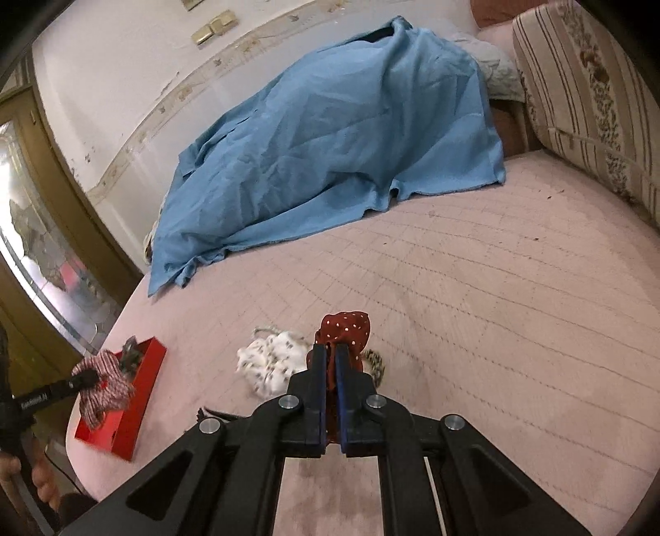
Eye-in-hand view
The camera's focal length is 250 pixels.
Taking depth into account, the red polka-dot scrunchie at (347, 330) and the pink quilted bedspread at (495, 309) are 16.1 cm apart.
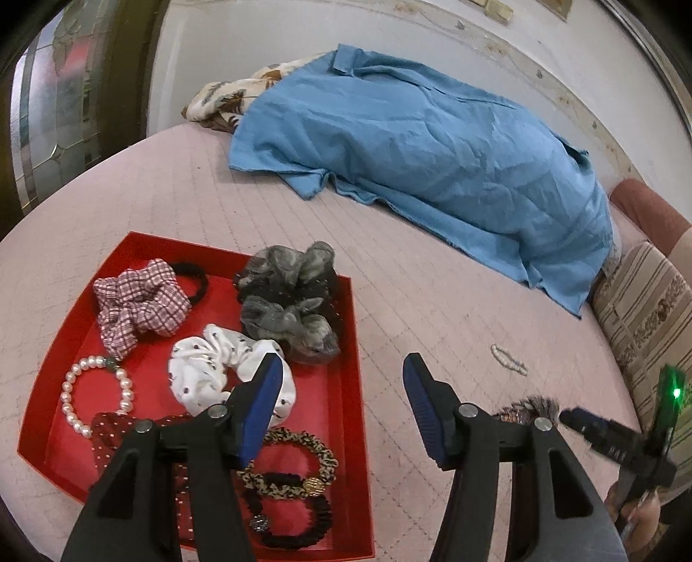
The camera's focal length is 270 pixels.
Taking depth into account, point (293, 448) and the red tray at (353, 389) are 6.1 cm apart.
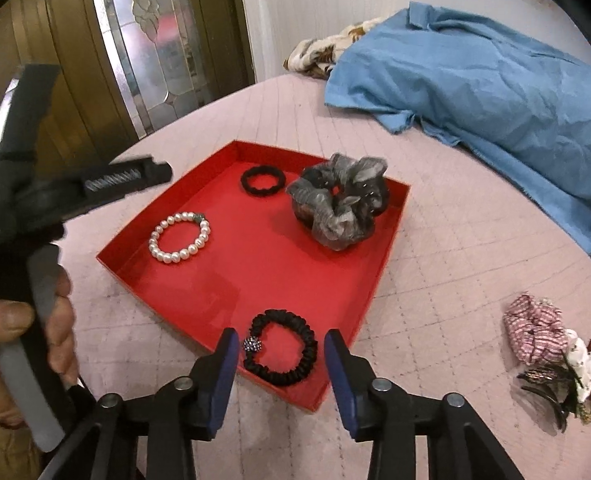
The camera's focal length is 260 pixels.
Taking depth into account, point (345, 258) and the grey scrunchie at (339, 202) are 5.0 cm apart.
